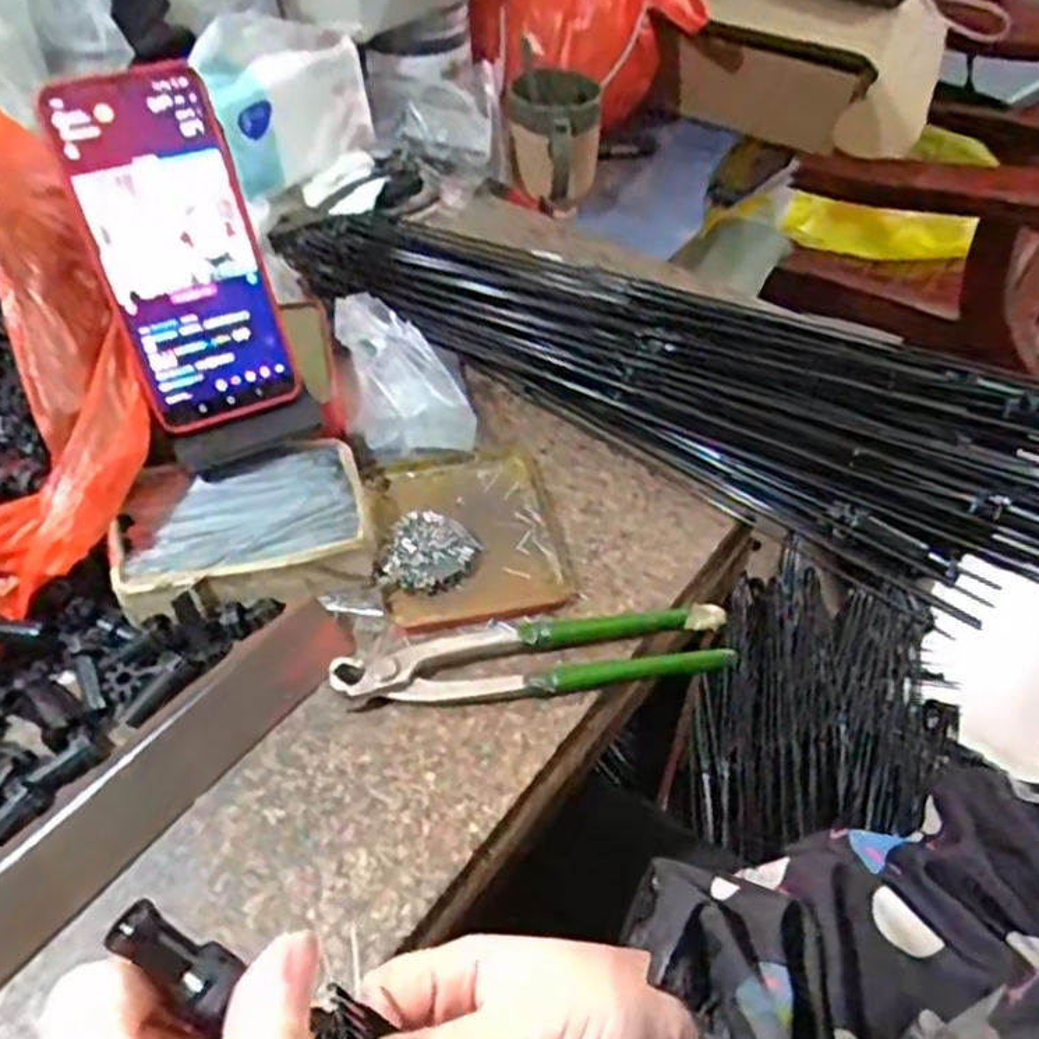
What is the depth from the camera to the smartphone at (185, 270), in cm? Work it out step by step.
Edges: (110, 74), (244, 417)
Physical span across the line of sight ~ 18.3 cm
Apparent span = sqrt((244 - 110)**2 + (417 - 74)**2) = 368 px
Focal length ~ 900 px
Depth = focal length * physical span / apparent span = 900 * 18.3 / 368 = 44.8 cm
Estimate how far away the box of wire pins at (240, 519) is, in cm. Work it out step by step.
Edges: (108, 559), (371, 512)
Physical span across the line of sight ~ 14.2 cm
Apparent span = sqrt((371 - 108)**2 + (559 - 512)**2) = 267 px
Depth = focal length * physical span / apparent span = 900 * 14.2 / 267 = 47.9 cm
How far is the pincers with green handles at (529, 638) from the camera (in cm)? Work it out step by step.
Edges: (330, 687), (733, 651)
Physical span across the line of sight ~ 20.4 cm
Apparent span = sqrt((733 - 330)**2 + (687 - 651)**2) = 405 px
Depth = focal length * physical span / apparent span = 900 * 20.4 / 405 = 45.3 cm
